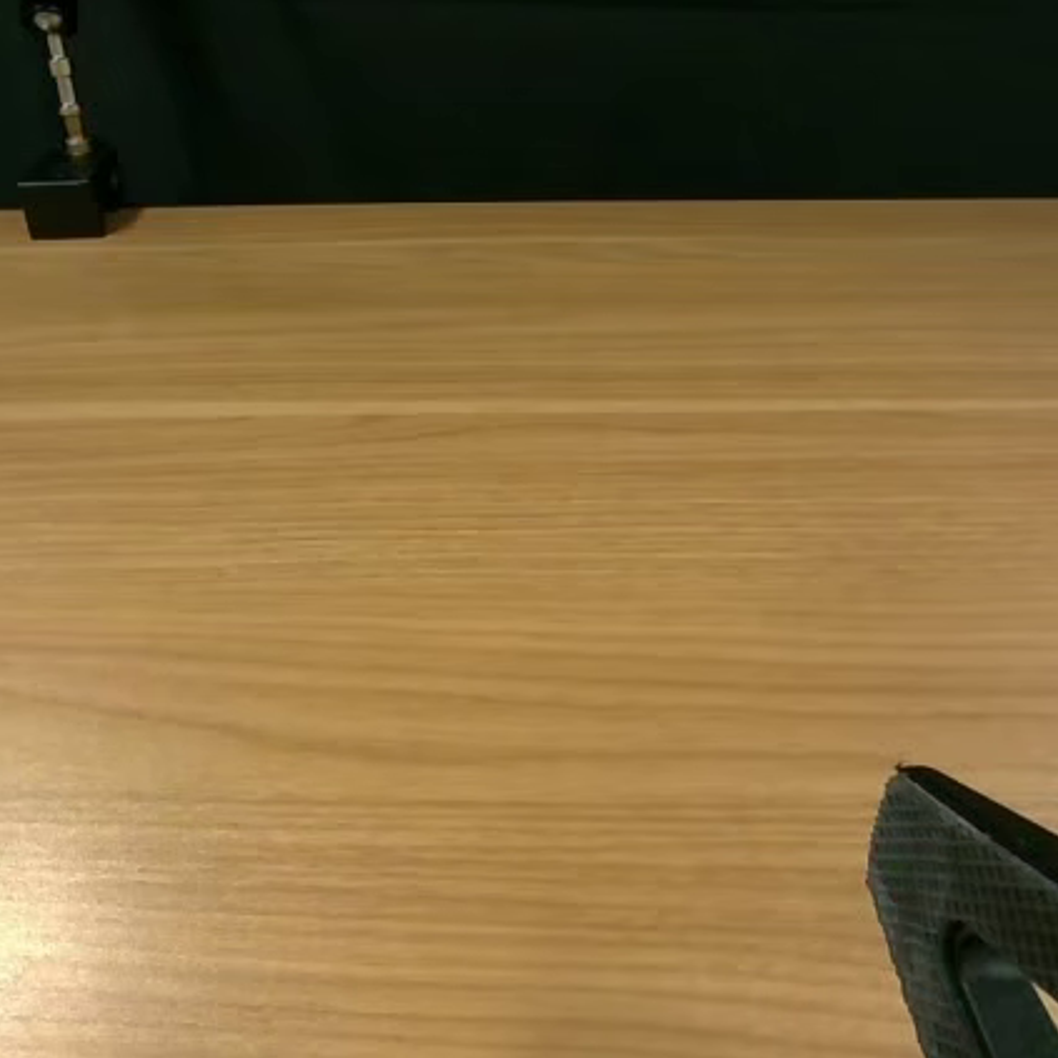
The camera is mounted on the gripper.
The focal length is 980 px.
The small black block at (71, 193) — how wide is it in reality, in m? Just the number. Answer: 0.062
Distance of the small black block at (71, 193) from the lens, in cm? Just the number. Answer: 56.4
